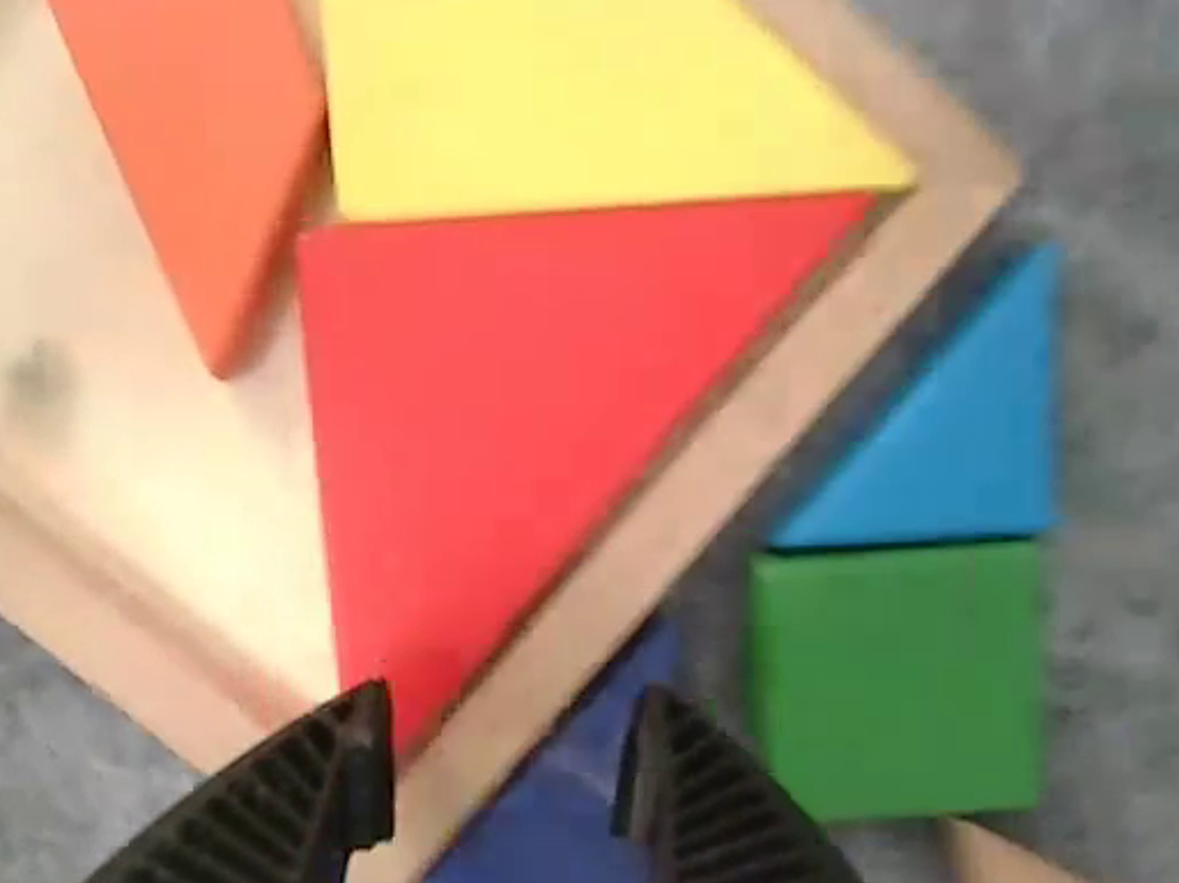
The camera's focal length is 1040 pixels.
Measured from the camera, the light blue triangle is 13.1 cm away.
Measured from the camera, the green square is 13.5 cm away.
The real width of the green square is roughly 3.6 cm.
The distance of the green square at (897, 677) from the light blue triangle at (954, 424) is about 3.3 cm.
